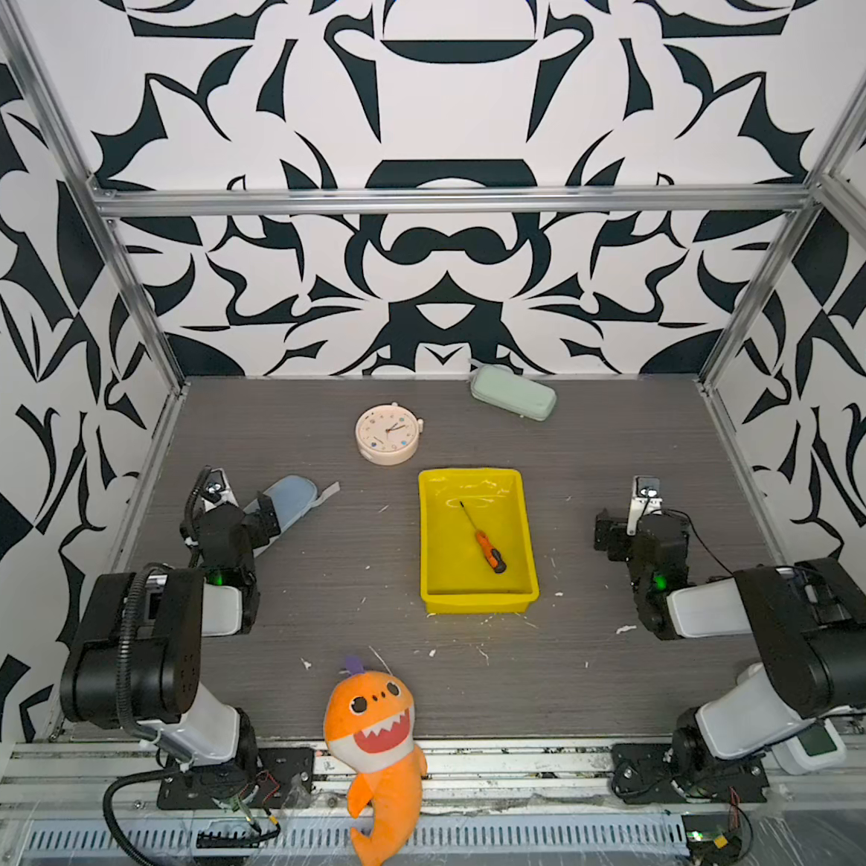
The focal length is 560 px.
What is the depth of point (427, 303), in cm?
115.3
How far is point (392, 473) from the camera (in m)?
1.084
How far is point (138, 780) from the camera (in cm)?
64.1
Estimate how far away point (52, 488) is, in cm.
87.9
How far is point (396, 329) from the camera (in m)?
1.184
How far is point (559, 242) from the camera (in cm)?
104.0
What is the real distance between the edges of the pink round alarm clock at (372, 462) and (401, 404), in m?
0.143
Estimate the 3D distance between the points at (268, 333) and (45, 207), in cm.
43.2
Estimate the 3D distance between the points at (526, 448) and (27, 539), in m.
0.855
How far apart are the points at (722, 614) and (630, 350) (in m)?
0.746
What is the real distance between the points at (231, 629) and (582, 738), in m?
0.507
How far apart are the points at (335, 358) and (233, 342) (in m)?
0.217
